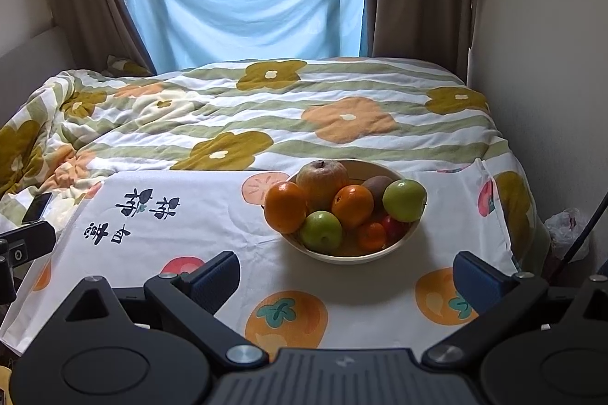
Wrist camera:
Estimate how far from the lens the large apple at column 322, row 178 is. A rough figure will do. Approx. 45 cm.
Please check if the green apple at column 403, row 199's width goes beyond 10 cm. No.
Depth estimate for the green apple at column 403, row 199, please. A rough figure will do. Approx. 41 cm.
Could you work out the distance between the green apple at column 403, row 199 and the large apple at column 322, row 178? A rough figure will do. Approx. 11 cm.
